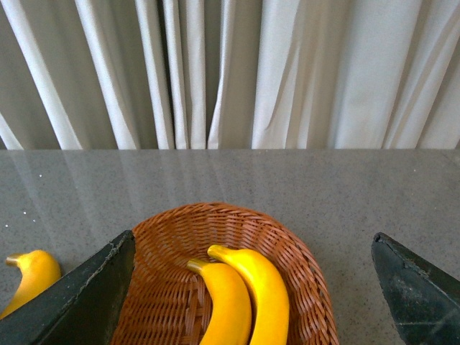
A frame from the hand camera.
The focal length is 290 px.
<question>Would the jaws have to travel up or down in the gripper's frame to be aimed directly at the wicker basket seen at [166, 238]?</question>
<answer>Shift down.</answer>
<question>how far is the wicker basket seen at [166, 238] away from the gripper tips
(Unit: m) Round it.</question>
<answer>0.28 meters in a straight line.</answer>
